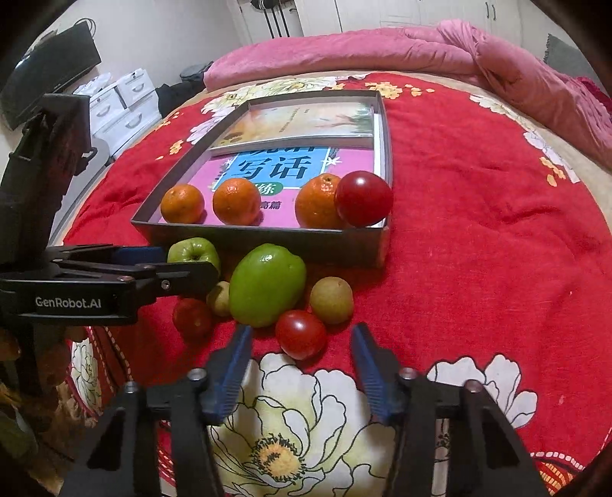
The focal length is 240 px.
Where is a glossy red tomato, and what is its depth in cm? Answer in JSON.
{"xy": [364, 197], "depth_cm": 10.9}
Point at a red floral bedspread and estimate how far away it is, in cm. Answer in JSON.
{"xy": [493, 287], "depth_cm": 11.2}
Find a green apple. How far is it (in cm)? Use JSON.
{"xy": [194, 249], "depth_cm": 14.3}
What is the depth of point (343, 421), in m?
0.100
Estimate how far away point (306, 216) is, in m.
0.143
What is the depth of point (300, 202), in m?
0.144
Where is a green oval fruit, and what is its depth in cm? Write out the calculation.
Pixel: (268, 280)
Edge pixels: (235, 268), (294, 305)
Size in the image = √((294 - 235)² + (305 - 268)²) = 70 px
Real size ≈ 4.0 cm
Depth = focal length × real size / size in the image = 240 × 4.0 / 70 = 13.7 cm
